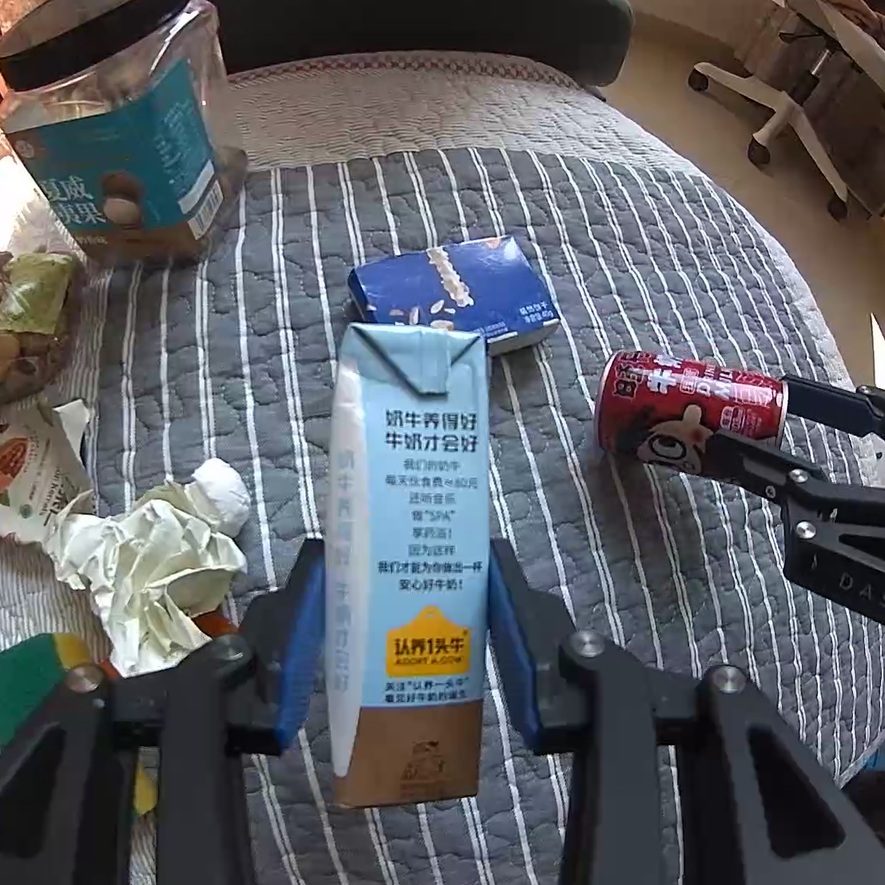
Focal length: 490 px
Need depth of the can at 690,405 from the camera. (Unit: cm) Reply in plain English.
From the viewpoint of this photo, the can at 690,405 is 18.6 cm away.
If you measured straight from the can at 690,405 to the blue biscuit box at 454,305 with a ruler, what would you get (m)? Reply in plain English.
The distance from the can at 690,405 to the blue biscuit box at 454,305 is 0.118 m.
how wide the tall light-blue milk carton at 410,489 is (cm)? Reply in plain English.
The tall light-blue milk carton at 410,489 is approximately 3.7 cm in width.
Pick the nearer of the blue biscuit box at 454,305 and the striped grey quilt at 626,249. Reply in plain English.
Between the blue biscuit box at 454,305 and the striped grey quilt at 626,249, the one more in the foreground is the blue biscuit box.
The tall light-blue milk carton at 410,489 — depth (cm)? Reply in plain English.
From where the picture was taken, the tall light-blue milk carton at 410,489 is about 11.0 cm away.
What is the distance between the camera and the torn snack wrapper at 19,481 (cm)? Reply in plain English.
The camera is separated from the torn snack wrapper at 19,481 by 18.4 cm.
